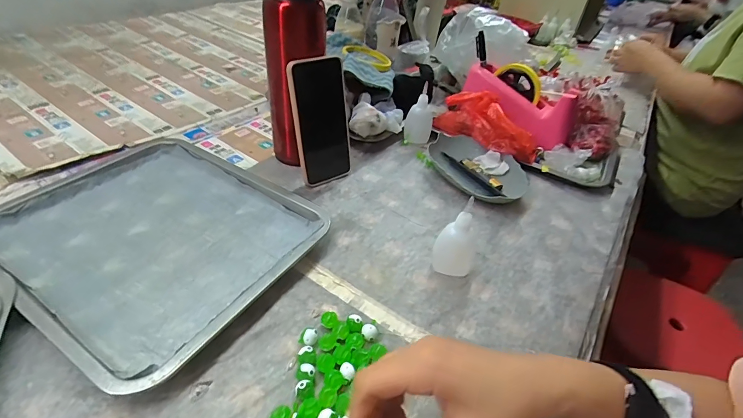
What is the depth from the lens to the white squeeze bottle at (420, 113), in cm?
64.0
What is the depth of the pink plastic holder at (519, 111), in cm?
64.8
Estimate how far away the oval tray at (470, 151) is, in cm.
57.7
